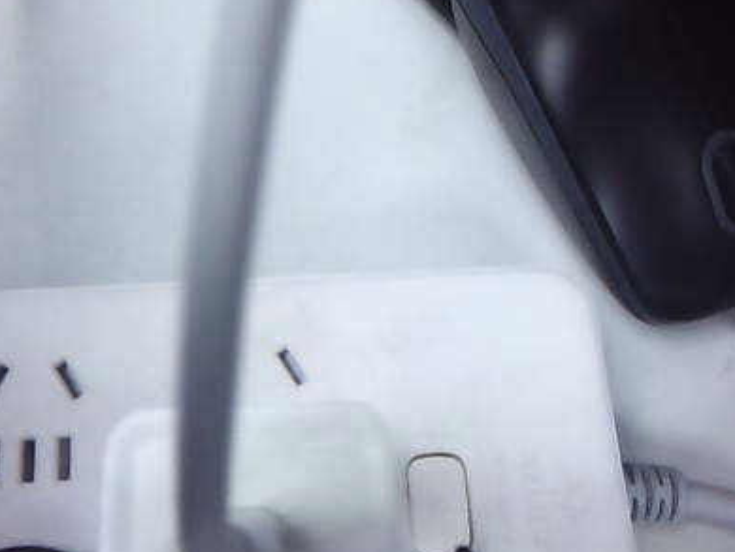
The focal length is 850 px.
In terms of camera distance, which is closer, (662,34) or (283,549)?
(283,549)

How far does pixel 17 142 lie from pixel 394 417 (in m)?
0.11

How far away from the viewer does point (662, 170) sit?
18.0 centimetres

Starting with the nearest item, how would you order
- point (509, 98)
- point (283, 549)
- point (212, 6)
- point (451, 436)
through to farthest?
point (283, 549)
point (451, 436)
point (509, 98)
point (212, 6)

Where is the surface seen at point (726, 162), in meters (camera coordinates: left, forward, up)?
(-0.075, 0.182, 0.024)

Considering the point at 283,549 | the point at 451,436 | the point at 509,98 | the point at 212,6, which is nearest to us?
the point at 283,549

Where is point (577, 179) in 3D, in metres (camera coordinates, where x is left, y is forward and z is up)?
(-0.044, 0.183, 0.020)

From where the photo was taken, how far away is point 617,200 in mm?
182

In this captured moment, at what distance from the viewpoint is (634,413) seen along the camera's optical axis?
20.4cm

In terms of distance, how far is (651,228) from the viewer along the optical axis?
183mm

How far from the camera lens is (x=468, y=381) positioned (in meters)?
0.17

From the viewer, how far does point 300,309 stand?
171mm

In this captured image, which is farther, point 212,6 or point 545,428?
point 212,6

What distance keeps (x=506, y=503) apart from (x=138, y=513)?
89 millimetres

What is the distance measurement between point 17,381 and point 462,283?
0.291 feet

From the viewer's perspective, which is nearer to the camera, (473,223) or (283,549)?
(283,549)

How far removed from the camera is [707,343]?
21.1 centimetres

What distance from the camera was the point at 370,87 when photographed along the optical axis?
21.9 cm

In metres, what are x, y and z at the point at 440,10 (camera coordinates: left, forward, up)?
(-0.019, 0.227, 0.071)

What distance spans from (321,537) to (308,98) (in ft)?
0.47

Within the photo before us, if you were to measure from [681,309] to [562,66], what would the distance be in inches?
2.32

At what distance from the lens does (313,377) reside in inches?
6.61

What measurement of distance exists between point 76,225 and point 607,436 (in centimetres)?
12.7
